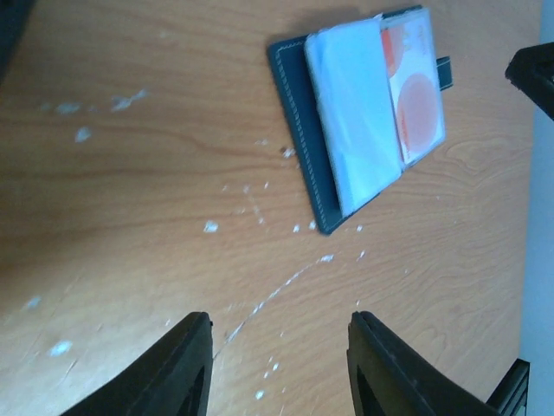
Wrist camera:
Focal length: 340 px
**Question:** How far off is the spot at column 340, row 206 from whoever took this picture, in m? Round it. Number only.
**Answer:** 0.19

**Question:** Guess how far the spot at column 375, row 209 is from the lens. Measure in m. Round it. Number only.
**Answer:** 0.23

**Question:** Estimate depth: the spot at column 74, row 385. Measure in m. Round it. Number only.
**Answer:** 0.11

